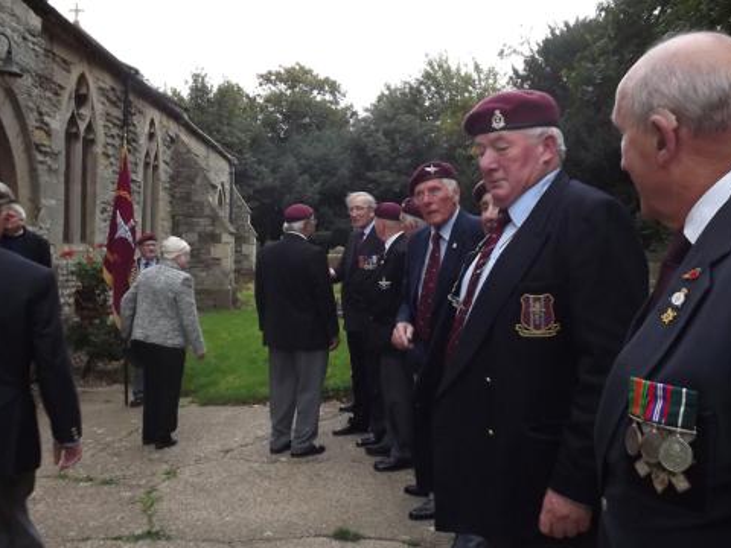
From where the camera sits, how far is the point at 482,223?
15.4ft

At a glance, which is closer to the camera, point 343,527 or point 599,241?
point 599,241

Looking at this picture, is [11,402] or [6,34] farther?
[6,34]

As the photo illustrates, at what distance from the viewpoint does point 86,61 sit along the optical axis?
494 inches

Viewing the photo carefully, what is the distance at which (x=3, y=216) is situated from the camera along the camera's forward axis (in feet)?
11.2

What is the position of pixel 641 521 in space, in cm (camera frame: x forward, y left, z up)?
(148, -55, -50)

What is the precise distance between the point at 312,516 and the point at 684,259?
155 inches

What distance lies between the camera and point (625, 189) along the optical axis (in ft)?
72.0

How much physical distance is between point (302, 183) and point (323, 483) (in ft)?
103

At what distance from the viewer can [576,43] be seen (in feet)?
85.2

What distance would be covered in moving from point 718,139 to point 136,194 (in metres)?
16.2

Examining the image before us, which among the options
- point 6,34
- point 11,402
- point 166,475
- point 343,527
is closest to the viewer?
point 11,402

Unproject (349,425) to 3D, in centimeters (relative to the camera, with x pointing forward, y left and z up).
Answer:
(738, 16, -153)

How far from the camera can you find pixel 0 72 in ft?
29.0

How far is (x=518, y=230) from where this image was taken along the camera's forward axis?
2.64 m

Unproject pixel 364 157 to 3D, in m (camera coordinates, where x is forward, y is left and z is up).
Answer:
(36.63, 0.04, 5.83)

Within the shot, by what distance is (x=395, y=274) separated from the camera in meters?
6.32

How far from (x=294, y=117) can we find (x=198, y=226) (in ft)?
96.9

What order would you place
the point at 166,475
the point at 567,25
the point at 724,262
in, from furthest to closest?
the point at 567,25 → the point at 166,475 → the point at 724,262

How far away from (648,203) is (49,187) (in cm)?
1035

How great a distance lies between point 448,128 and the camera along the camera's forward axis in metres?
35.4

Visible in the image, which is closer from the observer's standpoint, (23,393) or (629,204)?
(23,393)

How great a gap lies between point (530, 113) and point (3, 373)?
2.48m
